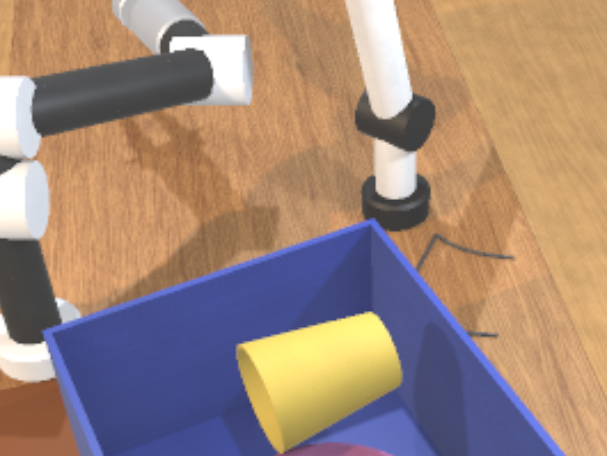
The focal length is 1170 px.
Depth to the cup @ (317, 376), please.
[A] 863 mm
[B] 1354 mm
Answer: [A] 863 mm
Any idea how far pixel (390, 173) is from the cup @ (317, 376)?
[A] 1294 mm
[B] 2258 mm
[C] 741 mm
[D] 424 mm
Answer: [D] 424 mm
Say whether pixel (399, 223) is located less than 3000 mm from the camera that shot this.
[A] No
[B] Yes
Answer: [B] Yes
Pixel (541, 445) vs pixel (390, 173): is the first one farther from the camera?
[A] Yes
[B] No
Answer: [B] No
